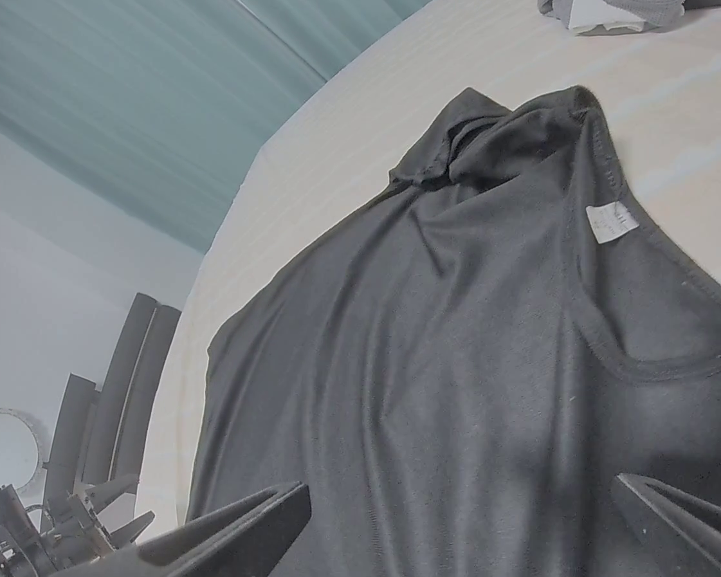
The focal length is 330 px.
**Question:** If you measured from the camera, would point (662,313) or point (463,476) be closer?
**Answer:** Point (662,313) is closer to the camera.

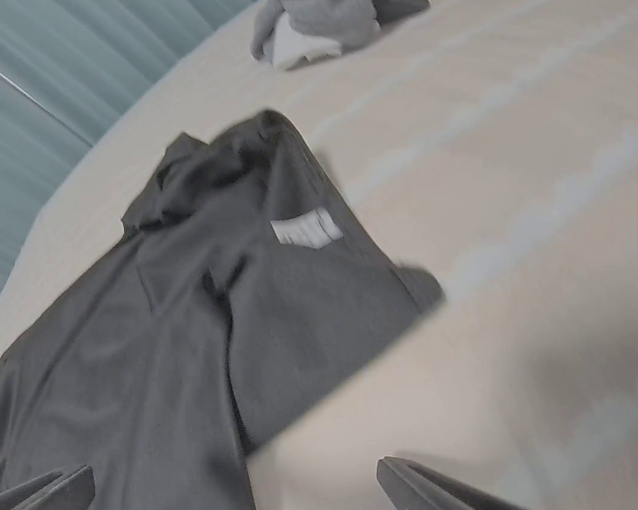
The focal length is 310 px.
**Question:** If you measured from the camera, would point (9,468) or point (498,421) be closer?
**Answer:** Point (498,421) is closer to the camera.

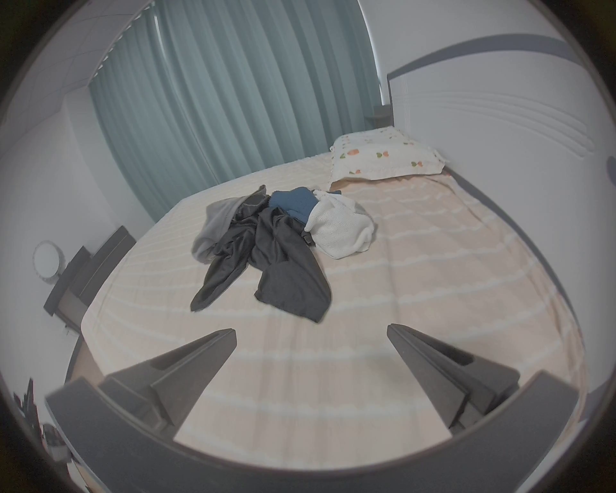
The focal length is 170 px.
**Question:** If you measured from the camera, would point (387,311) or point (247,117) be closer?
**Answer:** Point (387,311) is closer to the camera.

